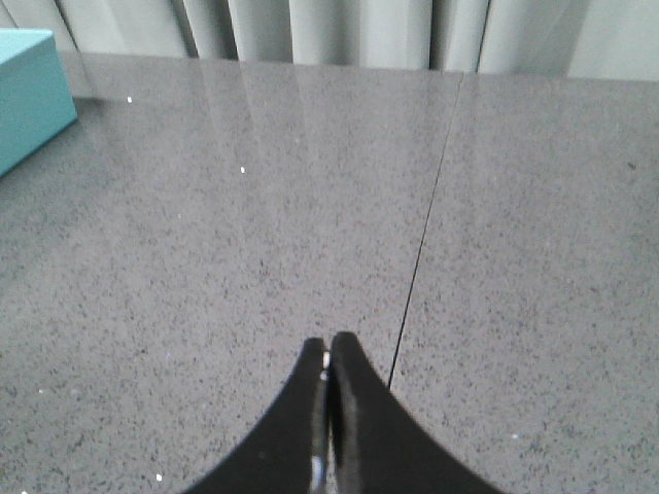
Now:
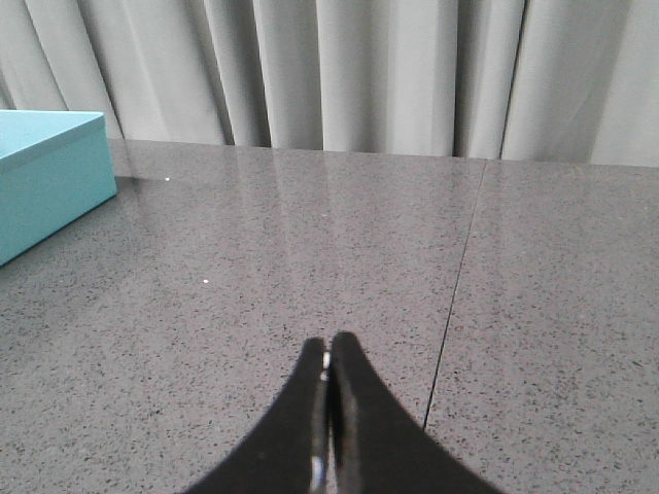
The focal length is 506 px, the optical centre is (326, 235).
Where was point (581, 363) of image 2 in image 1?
[543, 291]
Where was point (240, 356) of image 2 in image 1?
[219, 293]
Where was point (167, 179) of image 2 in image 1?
[129, 100]
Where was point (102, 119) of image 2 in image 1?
[52, 38]
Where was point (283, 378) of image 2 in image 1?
[262, 316]
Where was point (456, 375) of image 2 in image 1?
[426, 305]
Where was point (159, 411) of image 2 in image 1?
[144, 350]
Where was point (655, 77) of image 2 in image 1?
out of view
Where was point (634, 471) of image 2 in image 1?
[583, 391]
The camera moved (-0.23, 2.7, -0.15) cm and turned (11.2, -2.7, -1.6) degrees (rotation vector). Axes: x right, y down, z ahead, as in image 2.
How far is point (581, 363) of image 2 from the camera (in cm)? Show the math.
In image 1: (543, 291)
Lens distortion: small
Without the rotation = (543, 291) rotated by (-11.2, 2.7, 1.6) degrees = (579, 404)
Parallax in y = 404 - 363 = 41 px
Pixels from centre = 404 - 235 = 169 px
Depth = (focal length * move down - pixels from centre * move ahead) / parallax = (506 * 2.7 - 169 * (-0.15)) / 41 = (1366.2 - (-25.35)) / 41 = 1391.55 / 41 = 33.9 cm
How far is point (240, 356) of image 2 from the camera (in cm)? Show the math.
In image 1: (219, 293)
Lens distortion: small
Without the rotation = (219, 293) rotated by (-11.2, 2.7, 1.6) degrees = (237, 393)
Parallax in y = 393 - 356 = 37 px
Pixels from centre = 393 - 235 = 158 px
Depth = (focal length * move down - pixels from centre * move ahead) / parallax = (506 * 2.7 - 158 * (-0.15)) / 37 = (1366.2 - (-23.7)) / 37 = 1389.9 / 37 = 37.6 cm
